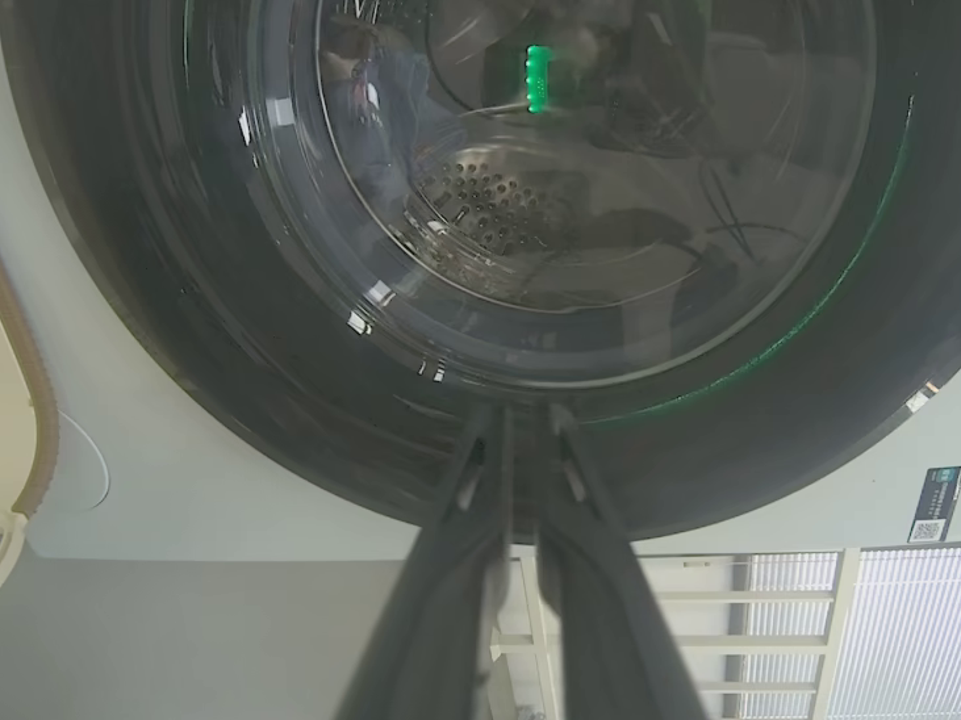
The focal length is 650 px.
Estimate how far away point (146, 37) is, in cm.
30.5
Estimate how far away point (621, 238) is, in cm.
38.8
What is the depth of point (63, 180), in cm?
31.9
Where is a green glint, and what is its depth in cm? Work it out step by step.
Position in the image: (535, 49)
Endpoints: (534, 112), (539, 46)
Size in pixels = √((539 − 534)² + (112 − 46)²) = 66 px
Physical size ≈ 3.5 cm
Distance from the camera = focal length × physical size / size in pixels = 650 × 3.5 / 66 = 34.5 cm
